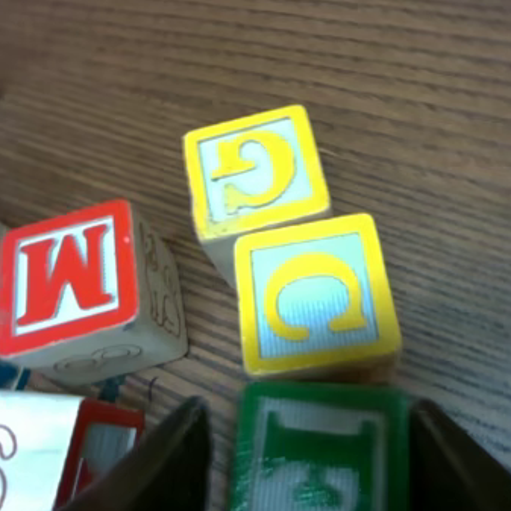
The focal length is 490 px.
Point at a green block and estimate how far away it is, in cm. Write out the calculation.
Location: (320, 442)
Edge pixels: (237, 450), (407, 450)
Apparent size = 407 - 237 = 170 px
Actual size ≈ 2.9 cm
Depth = focal length * actual size / apparent size = 490 * 2.9 / 170 = 8.4 cm
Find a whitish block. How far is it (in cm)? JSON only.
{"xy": [88, 305], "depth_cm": 10.0}
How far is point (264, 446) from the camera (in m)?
0.086
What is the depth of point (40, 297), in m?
0.102
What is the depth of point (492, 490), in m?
0.060
